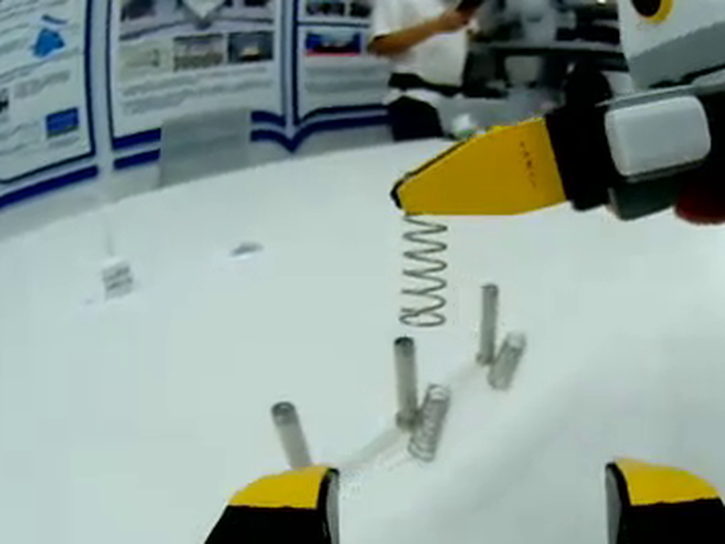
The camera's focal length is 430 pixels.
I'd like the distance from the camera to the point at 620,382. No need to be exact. 25 cm.
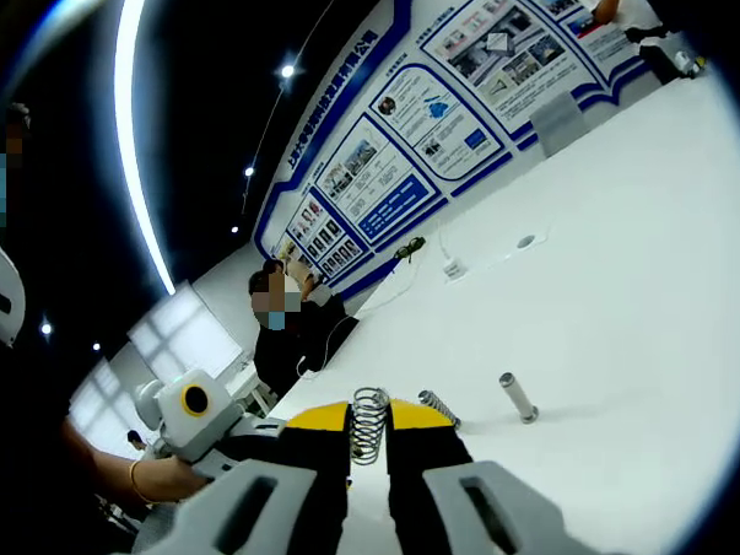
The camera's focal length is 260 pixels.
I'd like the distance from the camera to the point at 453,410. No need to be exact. 24 cm.
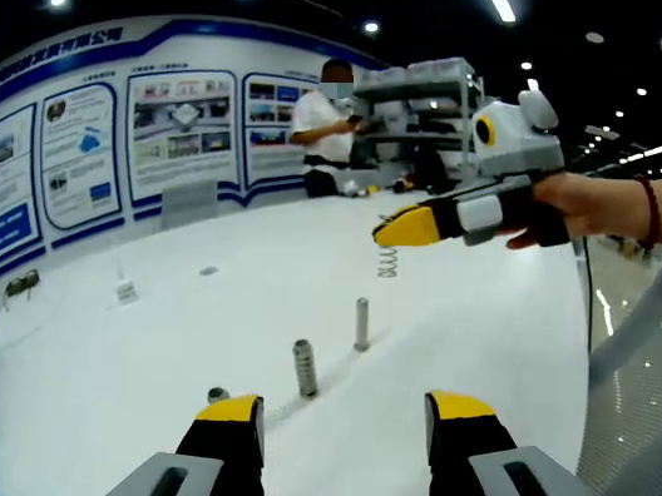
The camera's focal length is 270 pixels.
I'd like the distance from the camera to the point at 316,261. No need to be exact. 51 cm.
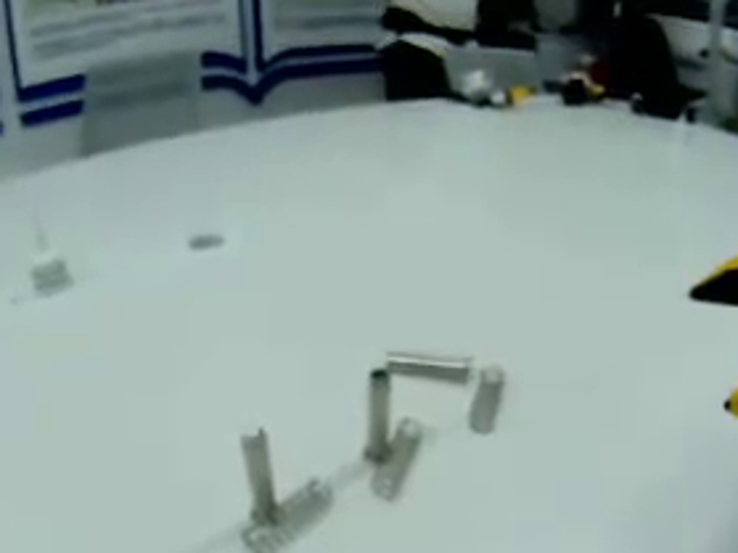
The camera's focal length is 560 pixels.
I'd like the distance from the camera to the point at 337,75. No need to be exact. 260 cm.
